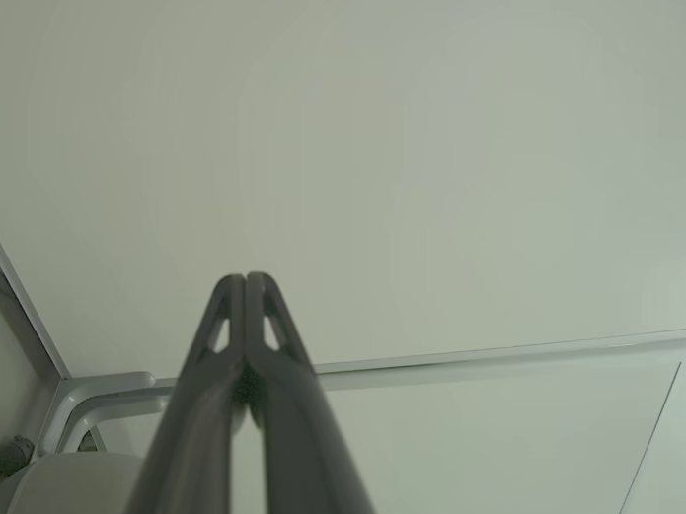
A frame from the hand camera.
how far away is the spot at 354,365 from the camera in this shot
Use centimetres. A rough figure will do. about 90 centimetres
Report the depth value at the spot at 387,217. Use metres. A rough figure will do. about 0.74 metres
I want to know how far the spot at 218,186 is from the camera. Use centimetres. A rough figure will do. about 67 centimetres
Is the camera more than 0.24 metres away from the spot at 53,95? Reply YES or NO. YES
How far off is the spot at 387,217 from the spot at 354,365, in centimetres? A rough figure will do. about 31 centimetres
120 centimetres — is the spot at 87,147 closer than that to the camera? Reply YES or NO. YES
